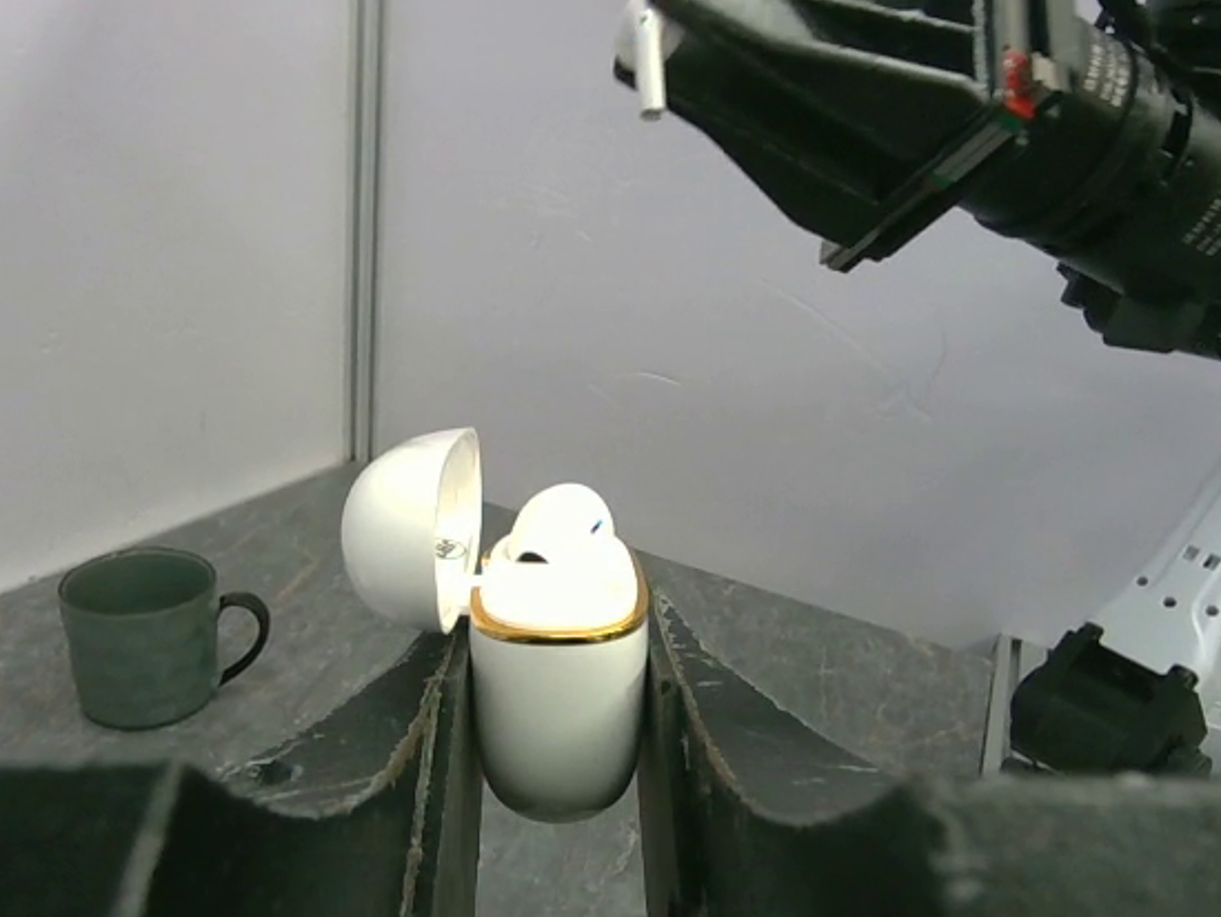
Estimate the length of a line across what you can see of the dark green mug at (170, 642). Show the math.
Real span ≈ 11.2 cm
Endpoints: (151, 550), (185, 715)
Span in pixels = √((185 − 151)² + (715 − 550)²) = 168 px
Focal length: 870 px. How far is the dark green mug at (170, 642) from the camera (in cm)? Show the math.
Distance = focal length × real span / span in pixels = 870 × 11.2 / 168 = 58.0 cm
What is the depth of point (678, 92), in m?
0.209
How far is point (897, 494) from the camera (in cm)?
78.3
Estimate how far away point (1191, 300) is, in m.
0.274
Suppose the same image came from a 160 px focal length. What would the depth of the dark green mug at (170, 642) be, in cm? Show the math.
Distance = focal length × real span / span in pixels = 160 × 11.2 / 168 = 10.7 cm
